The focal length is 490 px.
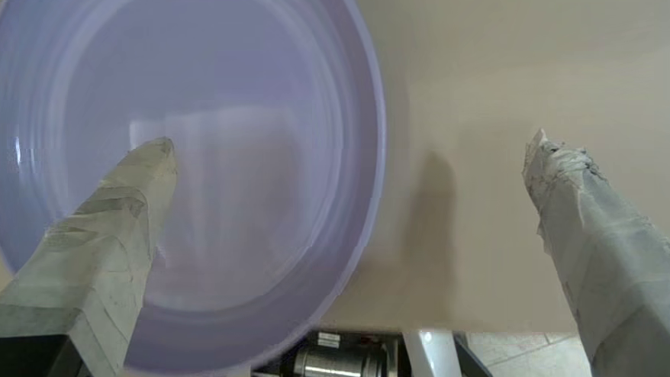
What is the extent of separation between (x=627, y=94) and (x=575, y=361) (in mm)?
1024

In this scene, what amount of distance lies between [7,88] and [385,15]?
0.586 feet

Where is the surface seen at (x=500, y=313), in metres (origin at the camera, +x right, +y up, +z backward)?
(0.062, -0.047, -0.186)

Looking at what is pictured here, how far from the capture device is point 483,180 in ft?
0.603

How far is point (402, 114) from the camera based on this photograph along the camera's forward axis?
19.0 centimetres

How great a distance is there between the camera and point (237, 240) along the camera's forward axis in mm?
214

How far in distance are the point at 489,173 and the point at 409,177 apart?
0.097 ft

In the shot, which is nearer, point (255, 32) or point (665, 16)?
point (665, 16)

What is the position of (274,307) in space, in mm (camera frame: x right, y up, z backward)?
(-26, -50, -205)

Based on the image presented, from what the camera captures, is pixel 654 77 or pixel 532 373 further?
pixel 532 373

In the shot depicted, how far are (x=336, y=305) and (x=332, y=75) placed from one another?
9.4cm

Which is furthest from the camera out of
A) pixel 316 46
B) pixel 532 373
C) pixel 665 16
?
pixel 532 373

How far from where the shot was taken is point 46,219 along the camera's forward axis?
0.236m

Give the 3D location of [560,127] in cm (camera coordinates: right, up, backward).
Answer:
(7.9, 2.1, -17.5)

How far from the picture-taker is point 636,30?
16.6cm

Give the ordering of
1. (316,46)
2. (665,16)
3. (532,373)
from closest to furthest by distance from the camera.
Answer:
(665,16) → (316,46) → (532,373)

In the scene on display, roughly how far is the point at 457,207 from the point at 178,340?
13.4 centimetres

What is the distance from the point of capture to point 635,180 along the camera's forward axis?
0.559ft

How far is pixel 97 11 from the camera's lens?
0.224 meters

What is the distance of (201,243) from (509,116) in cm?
13.9

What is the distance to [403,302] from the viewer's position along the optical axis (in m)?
0.196

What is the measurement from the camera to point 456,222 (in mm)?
188

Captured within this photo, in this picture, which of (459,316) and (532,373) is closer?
(459,316)
